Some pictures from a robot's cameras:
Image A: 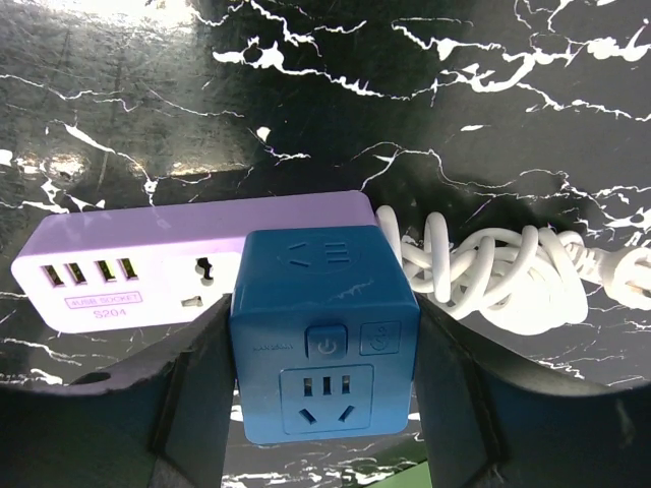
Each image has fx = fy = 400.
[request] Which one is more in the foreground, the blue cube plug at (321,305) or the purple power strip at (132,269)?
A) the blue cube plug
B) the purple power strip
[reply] A
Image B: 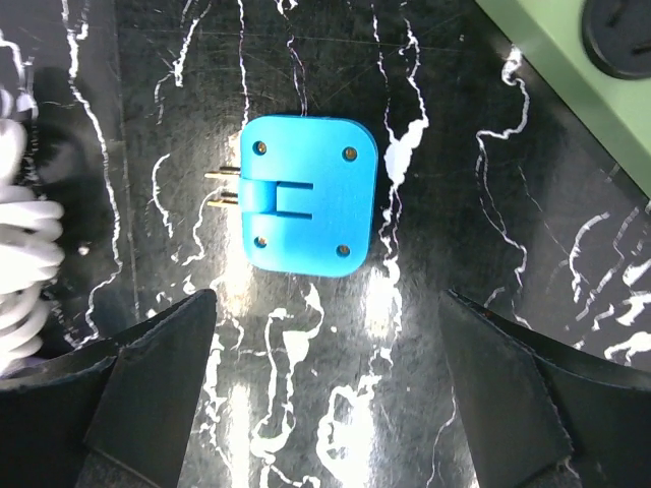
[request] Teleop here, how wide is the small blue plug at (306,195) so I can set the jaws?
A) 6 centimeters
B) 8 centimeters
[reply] A
